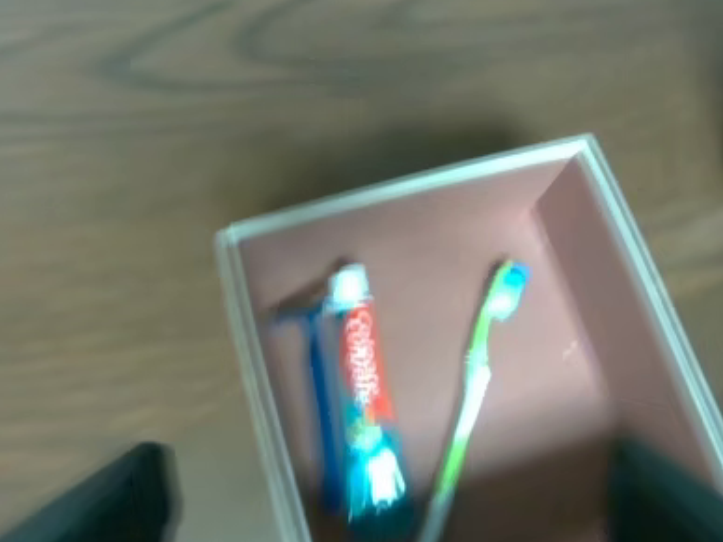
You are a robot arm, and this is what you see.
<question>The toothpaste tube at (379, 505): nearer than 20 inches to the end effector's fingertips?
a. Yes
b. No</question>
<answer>a</answer>
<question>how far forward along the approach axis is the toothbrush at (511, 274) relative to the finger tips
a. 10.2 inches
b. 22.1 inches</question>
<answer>a</answer>
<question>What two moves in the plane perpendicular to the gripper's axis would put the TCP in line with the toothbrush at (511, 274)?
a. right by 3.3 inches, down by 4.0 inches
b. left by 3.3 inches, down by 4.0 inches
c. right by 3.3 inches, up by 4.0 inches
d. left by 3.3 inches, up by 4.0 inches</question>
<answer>a</answer>
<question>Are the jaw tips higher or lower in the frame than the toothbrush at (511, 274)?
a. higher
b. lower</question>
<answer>b</answer>
